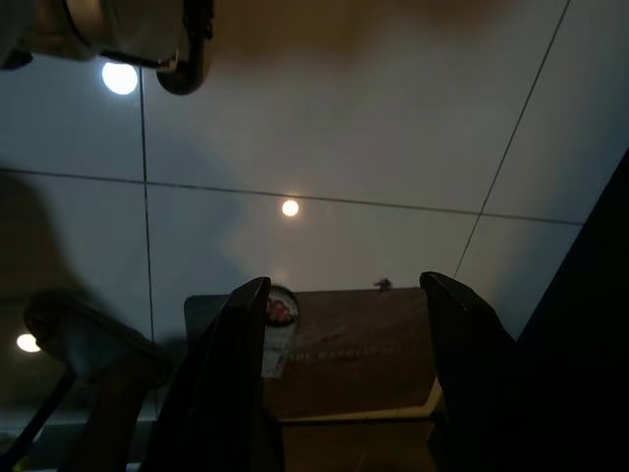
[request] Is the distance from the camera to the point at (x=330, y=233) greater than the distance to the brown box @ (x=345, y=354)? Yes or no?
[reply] no
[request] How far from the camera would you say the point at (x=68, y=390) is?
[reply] From where the picture was taken, the point at (x=68, y=390) is about 79.1 centimetres away.
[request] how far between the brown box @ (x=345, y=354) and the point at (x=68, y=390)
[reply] The distance separating the brown box @ (x=345, y=354) and the point at (x=68, y=390) is roughly 56.8 centimetres.
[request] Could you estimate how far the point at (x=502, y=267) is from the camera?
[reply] Looking through the camera, the point at (x=502, y=267) is about 80.4 centimetres away.
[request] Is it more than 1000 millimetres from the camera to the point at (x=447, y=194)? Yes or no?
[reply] no
